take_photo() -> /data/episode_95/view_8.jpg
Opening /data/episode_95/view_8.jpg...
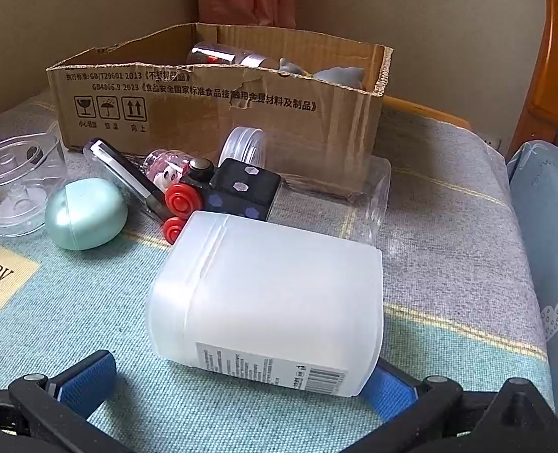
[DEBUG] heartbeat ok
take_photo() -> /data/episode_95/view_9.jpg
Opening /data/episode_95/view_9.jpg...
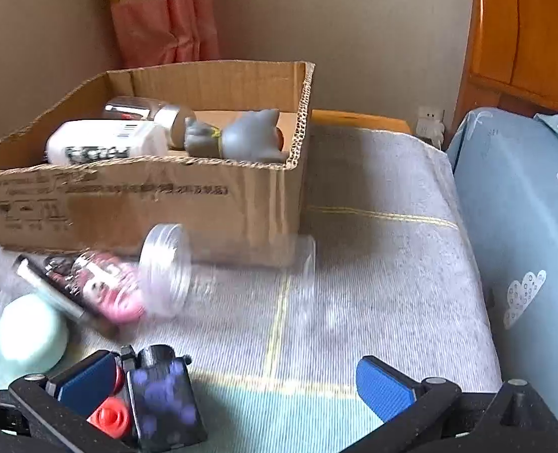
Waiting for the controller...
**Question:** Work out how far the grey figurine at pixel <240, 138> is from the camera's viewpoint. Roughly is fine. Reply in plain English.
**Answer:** Seen from the camera, the grey figurine at pixel <240, 138> lies at a depth of 11 inches.

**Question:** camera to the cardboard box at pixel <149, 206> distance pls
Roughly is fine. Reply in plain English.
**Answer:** The cardboard box at pixel <149, 206> is at a depth of 8 inches.

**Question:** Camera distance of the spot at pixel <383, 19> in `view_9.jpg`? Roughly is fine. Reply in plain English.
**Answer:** The z-distance from the camera to the spot at pixel <383, 19> in `view_9.jpg` is 37 inches.

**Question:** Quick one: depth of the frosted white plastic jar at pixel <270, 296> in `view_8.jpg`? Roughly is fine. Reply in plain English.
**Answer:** The frosted white plastic jar at pixel <270, 296> in `view_8.jpg` has a depth from the camera of 5 inches.

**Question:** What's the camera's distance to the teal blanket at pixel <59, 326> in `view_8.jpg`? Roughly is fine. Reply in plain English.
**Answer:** By my estimate, the teal blanket at pixel <59, 326> in `view_8.jpg` is 6 inches from the camera.

